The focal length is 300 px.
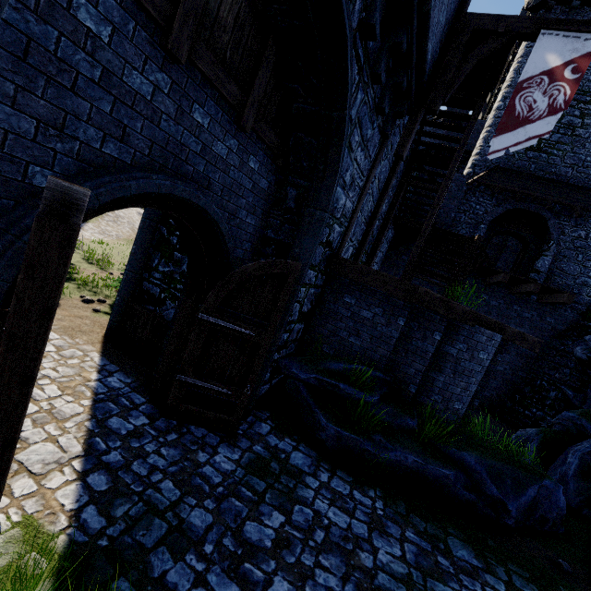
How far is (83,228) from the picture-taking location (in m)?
19.9

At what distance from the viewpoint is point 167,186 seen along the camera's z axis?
133 inches

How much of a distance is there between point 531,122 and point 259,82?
6.03m

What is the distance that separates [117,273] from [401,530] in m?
13.6

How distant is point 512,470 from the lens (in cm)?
598

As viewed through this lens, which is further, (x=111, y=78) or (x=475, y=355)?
(x=475, y=355)

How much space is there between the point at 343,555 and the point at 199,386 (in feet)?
10.8

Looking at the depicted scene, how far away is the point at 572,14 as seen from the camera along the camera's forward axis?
14.4 metres

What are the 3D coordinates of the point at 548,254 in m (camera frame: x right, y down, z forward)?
(12.42, -2.01, 14.48)

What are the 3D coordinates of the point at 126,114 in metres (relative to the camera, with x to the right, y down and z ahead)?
(-1.69, -1.81, 2.96)

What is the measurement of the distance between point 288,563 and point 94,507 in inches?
95.4

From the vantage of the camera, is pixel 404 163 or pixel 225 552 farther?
pixel 404 163

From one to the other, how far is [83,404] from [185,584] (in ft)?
10.8

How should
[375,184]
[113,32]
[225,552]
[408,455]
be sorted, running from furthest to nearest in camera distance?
[375,184] > [408,455] > [225,552] > [113,32]

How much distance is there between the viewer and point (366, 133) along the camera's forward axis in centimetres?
638

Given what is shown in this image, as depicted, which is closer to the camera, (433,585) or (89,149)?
(89,149)

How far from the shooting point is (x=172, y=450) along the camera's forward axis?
478 centimetres

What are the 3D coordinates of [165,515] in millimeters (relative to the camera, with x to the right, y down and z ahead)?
(-1640, 2785, 3736)

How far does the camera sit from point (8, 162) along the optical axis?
7.68 feet

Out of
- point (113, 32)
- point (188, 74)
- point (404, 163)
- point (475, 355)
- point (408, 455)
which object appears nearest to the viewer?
point (113, 32)

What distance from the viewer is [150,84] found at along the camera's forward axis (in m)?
3.04

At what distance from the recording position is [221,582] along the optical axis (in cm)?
327

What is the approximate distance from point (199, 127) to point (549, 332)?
1786 cm
